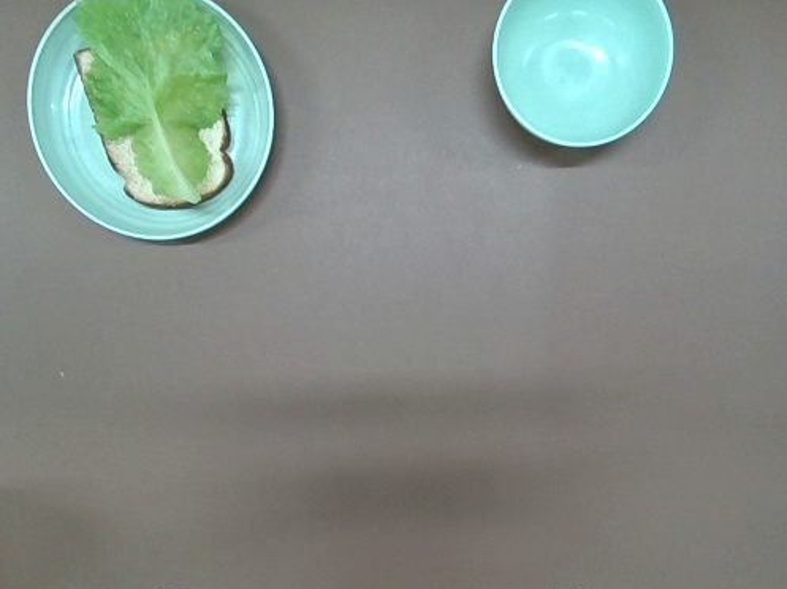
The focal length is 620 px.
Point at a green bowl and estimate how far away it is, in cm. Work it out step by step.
Location: (583, 54)
Edges: (493, 67), (672, 67)
Span in pixels = 672 − 493 = 179 px
True span ≈ 13.2 cm
Depth = focal length × true span ÷ span in pixels = 620 × 13.2 ÷ 179 = 45.7 cm
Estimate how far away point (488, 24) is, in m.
0.500
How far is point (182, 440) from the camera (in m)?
0.561
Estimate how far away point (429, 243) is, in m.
0.528
